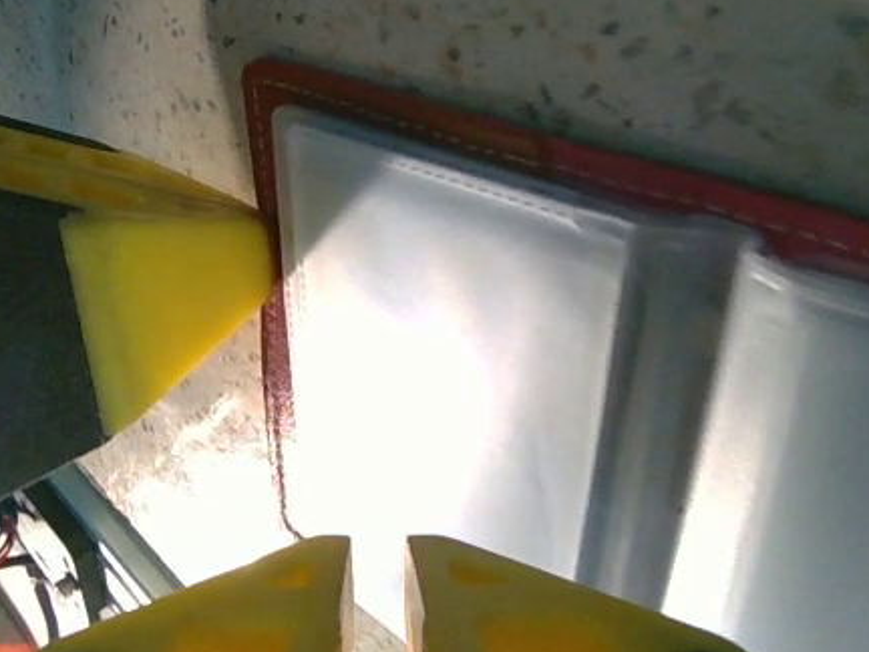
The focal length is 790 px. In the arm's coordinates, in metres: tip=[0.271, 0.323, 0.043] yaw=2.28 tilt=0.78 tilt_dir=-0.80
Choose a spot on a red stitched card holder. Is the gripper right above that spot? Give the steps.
Red stitched card holder: pixel (528, 353)
Where the gripper would land: (522, 456)
Error right in the picture ≈ -0.001 m
Error up in the picture ≈ 0.018 m
Picture right, in the arm's axes = (cos(yaw), sin(yaw)) = (cos(2.28), sin(2.28)) = (-0.651, 0.759)
Picture up, in the arm's axes = (-sin(yaw), cos(yaw)) = (-0.759, -0.651)
Move = error right · picture right + error up · picture up = -0.001 · (-0.651, 0.759) + 0.018 · (-0.759, -0.651) = (-0.013, -0.012) m
Goal = tip + move = (0.271, 0.323) + (-0.013, -0.012) = (0.258, 0.311) m
Distance to move = √((-0.013)² + (-0.012)²) = 0.018 m
Lined up (within 0.02 m)? 0.018 < 0.02, so yes
